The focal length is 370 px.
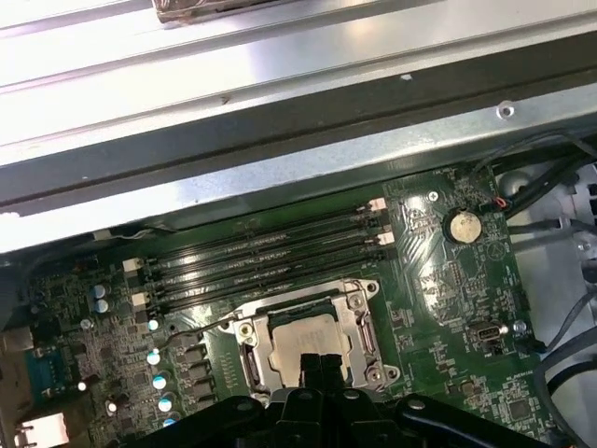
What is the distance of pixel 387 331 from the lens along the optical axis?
0.232 metres

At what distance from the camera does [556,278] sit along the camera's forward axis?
25.2 cm

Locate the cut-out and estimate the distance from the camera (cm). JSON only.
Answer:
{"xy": [300, 341], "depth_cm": 22.2}

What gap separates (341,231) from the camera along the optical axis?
0.230 metres

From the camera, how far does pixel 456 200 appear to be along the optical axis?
0.776ft

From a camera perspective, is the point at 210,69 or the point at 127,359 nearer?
the point at 127,359

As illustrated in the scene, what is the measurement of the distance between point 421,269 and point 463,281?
1.12 inches

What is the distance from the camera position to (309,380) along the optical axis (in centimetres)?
13.2

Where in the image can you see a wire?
(214, 325)

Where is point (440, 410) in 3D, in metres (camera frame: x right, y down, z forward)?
(0.041, 0.052, 0.104)

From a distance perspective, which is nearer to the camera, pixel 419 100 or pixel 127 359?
pixel 419 100

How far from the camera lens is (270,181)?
3.30 inches

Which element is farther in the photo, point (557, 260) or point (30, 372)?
point (557, 260)

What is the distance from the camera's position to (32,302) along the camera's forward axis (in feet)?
0.716

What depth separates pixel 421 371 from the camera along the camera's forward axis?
0.233 m

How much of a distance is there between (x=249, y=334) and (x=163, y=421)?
0.076 m

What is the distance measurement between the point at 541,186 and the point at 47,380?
0.333m

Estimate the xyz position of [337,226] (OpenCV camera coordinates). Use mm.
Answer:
(25, -1, 230)

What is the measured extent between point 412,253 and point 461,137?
15.7 centimetres
